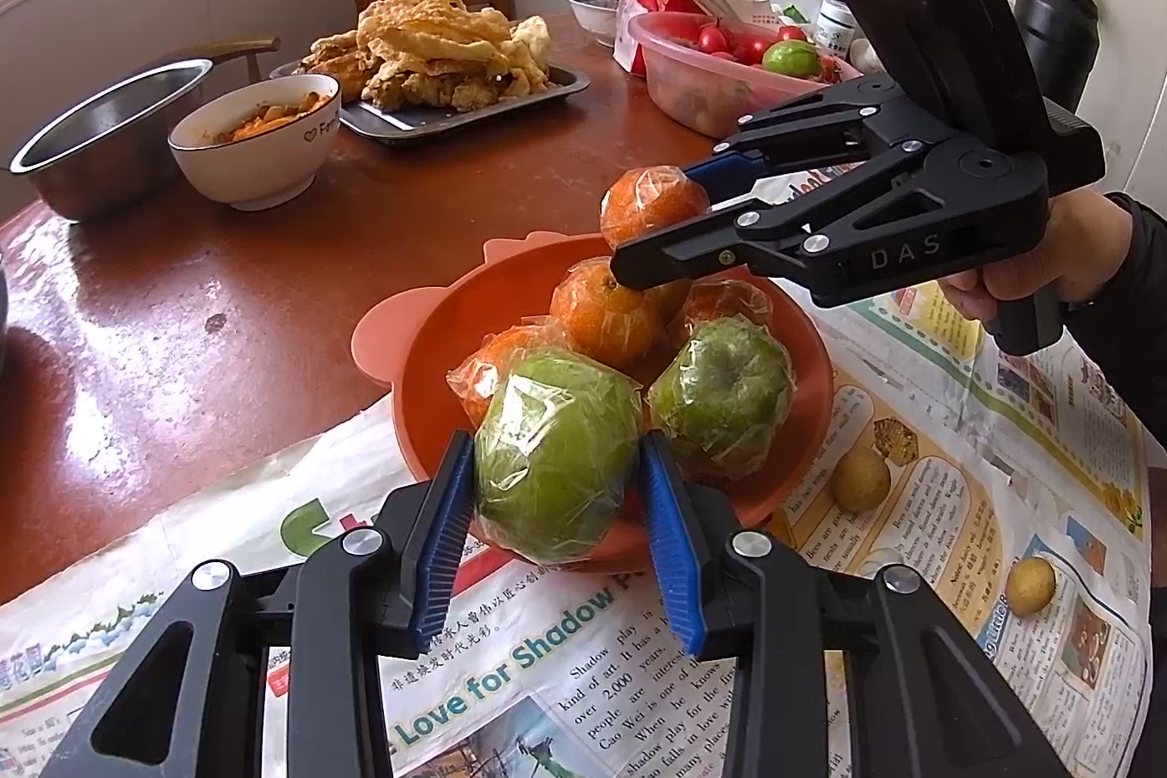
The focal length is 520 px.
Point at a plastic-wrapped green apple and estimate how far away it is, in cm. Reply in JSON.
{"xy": [557, 440], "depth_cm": 10.2}
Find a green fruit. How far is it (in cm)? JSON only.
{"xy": [790, 58], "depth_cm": 32.9}
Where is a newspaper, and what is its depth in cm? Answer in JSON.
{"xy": [557, 734], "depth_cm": 10.4}
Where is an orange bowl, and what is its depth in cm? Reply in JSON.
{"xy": [418, 335], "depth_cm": 17.0}
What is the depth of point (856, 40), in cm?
51.0
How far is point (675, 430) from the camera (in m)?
0.135
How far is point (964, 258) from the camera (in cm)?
10.6
